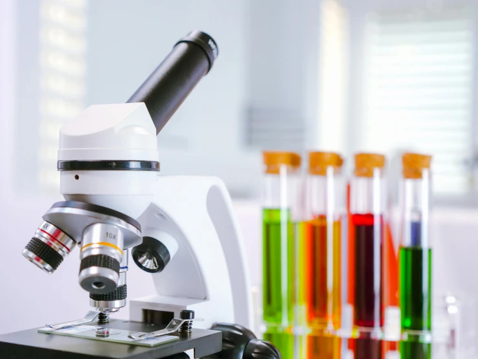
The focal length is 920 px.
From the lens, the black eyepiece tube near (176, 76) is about 49cm away.
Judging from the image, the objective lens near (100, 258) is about 3cm long.
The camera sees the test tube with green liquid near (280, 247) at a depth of 60cm.
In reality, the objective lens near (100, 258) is 2cm wide.
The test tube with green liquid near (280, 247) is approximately 2cm in width.
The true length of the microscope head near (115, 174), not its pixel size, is 13cm.
